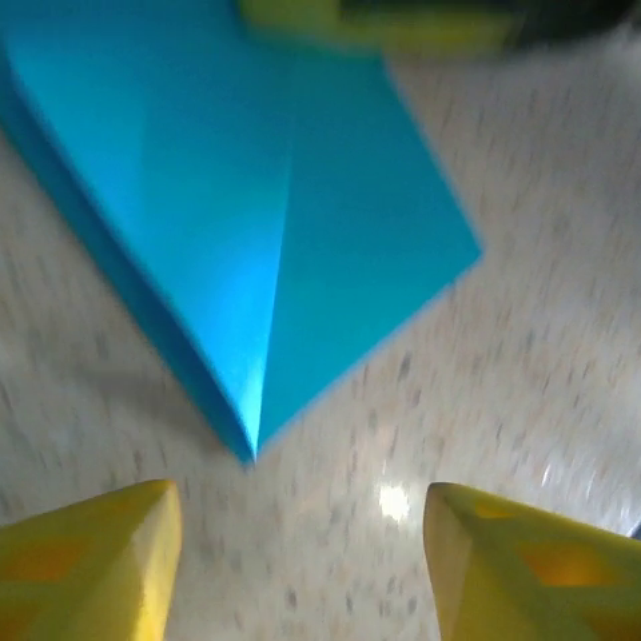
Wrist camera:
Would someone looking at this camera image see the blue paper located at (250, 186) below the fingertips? No
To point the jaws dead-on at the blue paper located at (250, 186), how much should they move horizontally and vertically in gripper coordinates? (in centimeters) Left: 1.3 centimeters, then up: 4.4 centimeters
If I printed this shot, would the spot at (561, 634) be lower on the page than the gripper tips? Yes
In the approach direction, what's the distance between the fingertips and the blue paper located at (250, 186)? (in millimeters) Roughly 59 millimeters
